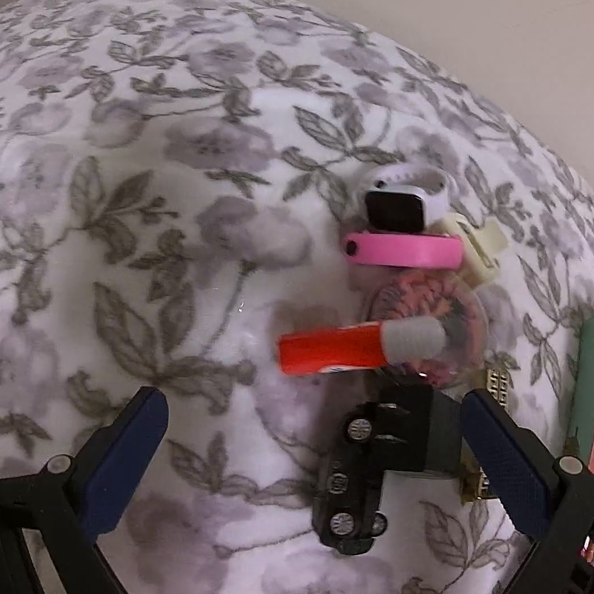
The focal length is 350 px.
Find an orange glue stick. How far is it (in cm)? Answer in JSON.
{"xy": [415, 338], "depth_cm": 13.5}
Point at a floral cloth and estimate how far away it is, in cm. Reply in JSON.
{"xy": [106, 197], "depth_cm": 17.7}
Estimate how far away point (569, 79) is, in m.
0.27
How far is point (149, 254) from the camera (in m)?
0.17
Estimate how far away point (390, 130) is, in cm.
25.4
